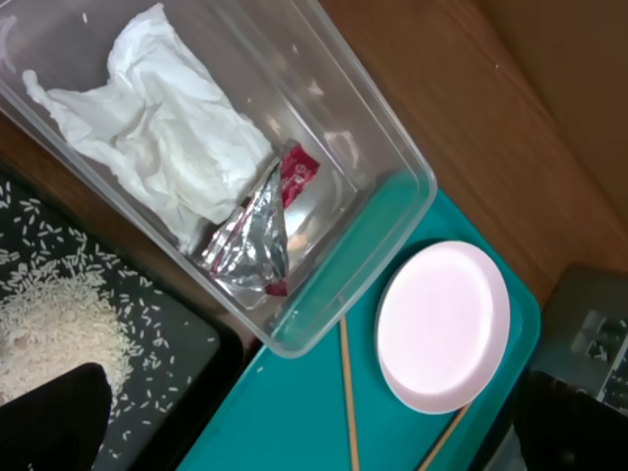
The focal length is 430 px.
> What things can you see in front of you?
I can see a clear container holding a crumpled white tissue and a shiny wrapper, a teal tray with a pale round dish and thin sticks, and a dark tray with rice grains.
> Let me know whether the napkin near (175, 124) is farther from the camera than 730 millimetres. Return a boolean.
False
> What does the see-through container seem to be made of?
Clear plastic
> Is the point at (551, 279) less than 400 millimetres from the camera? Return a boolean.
False
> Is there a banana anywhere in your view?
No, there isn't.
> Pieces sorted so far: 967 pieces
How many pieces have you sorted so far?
967 pieces
